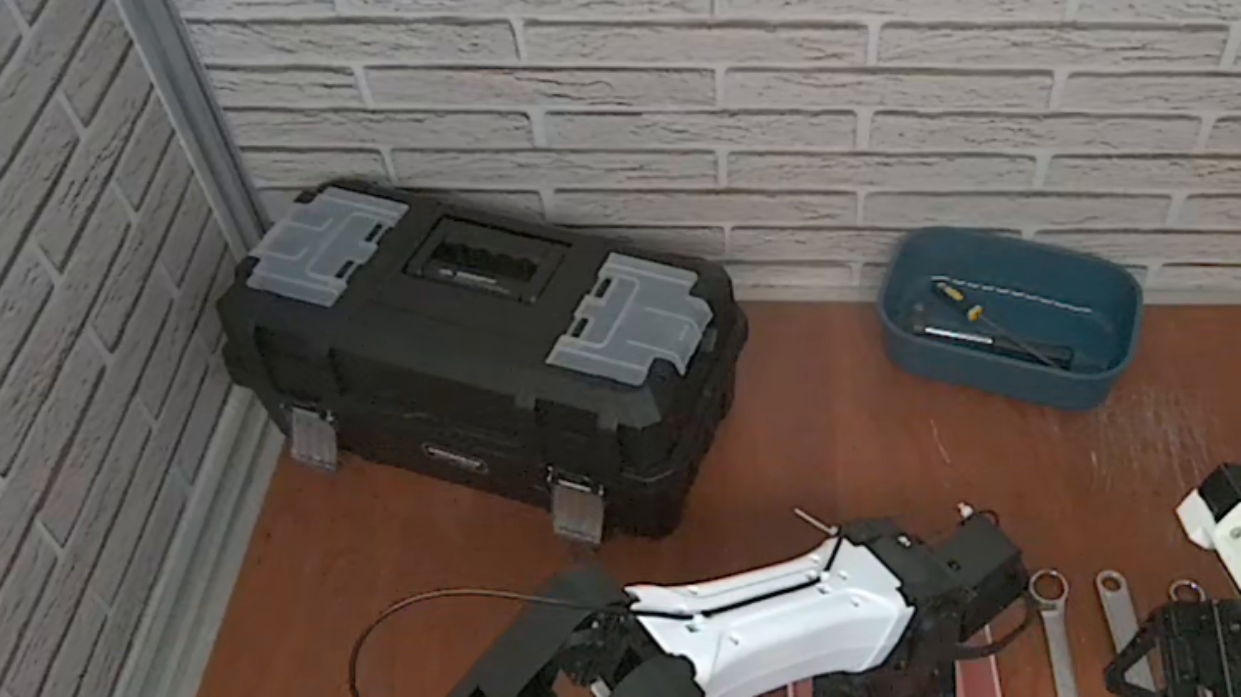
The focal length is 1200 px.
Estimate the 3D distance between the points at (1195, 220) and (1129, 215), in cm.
6.8
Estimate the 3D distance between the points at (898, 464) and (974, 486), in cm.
7.2
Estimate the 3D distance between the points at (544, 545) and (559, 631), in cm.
49.0
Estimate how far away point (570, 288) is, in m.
0.991
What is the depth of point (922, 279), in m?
1.222
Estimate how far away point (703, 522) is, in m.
1.068
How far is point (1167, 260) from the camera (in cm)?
124.0
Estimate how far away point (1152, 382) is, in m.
1.166
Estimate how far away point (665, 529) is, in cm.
105.0
